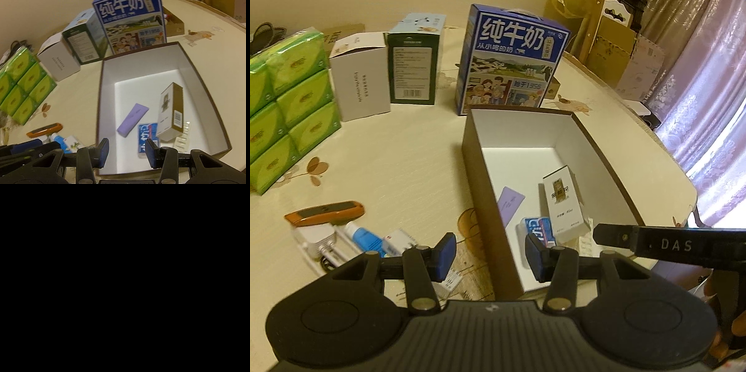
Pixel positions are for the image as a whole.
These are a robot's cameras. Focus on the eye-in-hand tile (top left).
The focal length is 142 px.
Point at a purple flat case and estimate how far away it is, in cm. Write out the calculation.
Position in the image: (133, 118)
Edges: (119, 134), (143, 105)
Apparent size = sqrt((143 - 119)^2 + (134 - 105)^2) = 38 px
True size: about 11.3 cm
Distance from the camera = focal length * true size / apparent size = 142 * 11.3 / 38 = 42.2 cm
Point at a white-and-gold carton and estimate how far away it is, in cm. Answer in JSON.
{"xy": [170, 111], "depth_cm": 31.2}
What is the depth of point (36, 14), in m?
0.825
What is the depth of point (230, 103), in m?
0.352
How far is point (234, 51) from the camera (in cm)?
45.9
